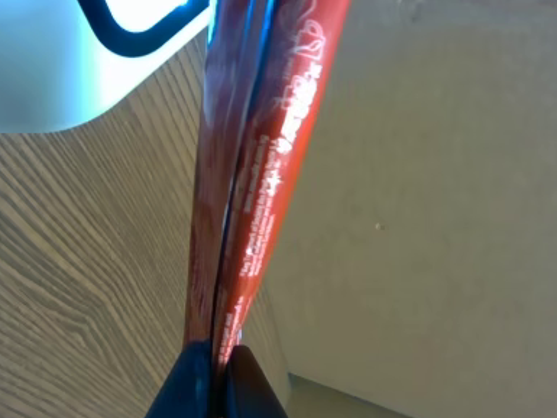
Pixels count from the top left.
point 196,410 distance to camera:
6.6 cm.
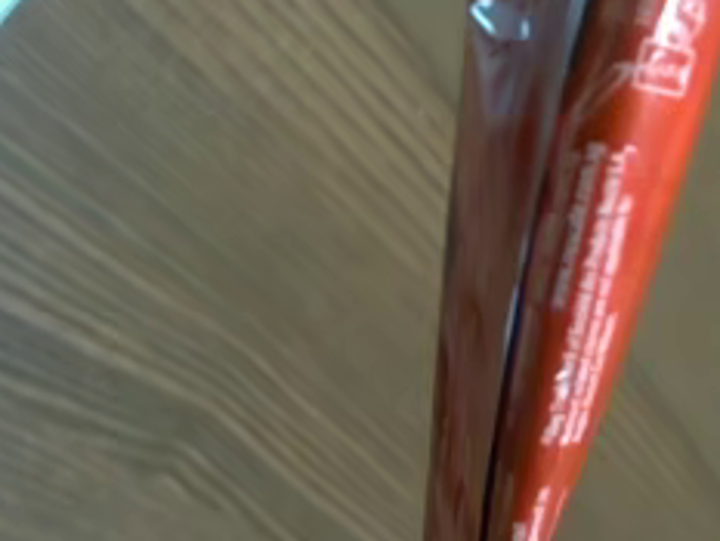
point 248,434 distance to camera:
29.7 cm.
